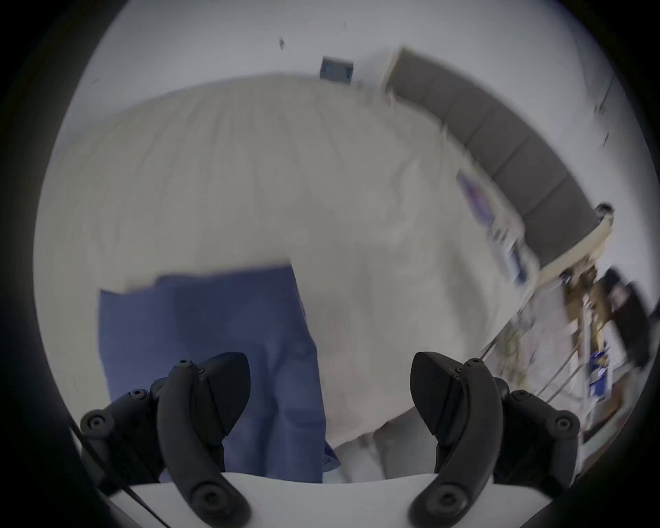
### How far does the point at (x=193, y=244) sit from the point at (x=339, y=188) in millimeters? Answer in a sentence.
The real-world distance between the point at (x=339, y=188) and the point at (x=193, y=244) is approximately 222 mm.

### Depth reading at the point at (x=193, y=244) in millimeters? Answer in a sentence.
The point at (x=193, y=244) has a depth from the camera of 189 mm.

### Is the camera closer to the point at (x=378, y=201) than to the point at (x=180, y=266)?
Nope.

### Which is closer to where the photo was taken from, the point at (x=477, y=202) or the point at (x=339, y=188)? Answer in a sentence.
Between the point at (x=477, y=202) and the point at (x=339, y=188), the one closer to the camera is the point at (x=339, y=188).

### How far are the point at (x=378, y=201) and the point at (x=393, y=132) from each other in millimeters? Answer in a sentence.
The actual distance between the point at (x=378, y=201) and the point at (x=393, y=132) is close to 309 mm.

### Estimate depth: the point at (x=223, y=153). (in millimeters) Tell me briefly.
The point at (x=223, y=153) sits 255 mm from the camera.

